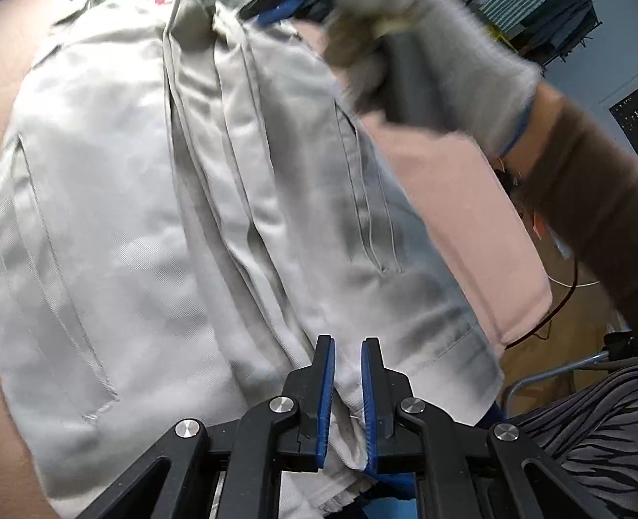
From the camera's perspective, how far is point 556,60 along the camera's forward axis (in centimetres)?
183.0

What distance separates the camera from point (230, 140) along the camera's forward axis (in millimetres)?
193

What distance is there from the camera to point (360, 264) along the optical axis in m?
0.21

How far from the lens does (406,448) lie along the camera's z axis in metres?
0.06

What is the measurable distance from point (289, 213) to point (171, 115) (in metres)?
0.12

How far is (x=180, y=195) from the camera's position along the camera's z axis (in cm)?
16.9

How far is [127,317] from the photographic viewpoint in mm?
128

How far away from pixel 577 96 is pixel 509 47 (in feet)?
3.76

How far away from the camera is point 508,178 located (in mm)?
1086

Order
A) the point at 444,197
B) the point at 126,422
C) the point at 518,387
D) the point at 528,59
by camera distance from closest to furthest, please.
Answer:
the point at 126,422, the point at 444,197, the point at 518,387, the point at 528,59

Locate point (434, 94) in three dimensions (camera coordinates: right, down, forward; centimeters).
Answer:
(6.7, -9.9, 15.4)

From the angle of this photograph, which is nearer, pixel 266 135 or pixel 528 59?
pixel 266 135

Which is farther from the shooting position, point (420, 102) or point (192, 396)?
point (420, 102)

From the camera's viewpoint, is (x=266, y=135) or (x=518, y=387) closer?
(x=266, y=135)

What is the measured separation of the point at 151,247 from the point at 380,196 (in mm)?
180

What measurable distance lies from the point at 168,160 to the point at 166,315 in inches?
3.60

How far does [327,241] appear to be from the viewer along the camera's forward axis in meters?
0.21

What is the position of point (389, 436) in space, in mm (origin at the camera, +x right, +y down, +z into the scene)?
(18, 47, 69)

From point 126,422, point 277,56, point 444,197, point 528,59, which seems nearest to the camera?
point 126,422

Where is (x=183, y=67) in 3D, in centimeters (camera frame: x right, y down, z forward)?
(-11.6, -15.9, 19.9)

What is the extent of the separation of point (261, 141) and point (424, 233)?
15.6 cm

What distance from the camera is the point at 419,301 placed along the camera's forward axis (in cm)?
22.0

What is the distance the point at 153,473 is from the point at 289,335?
4.35 inches
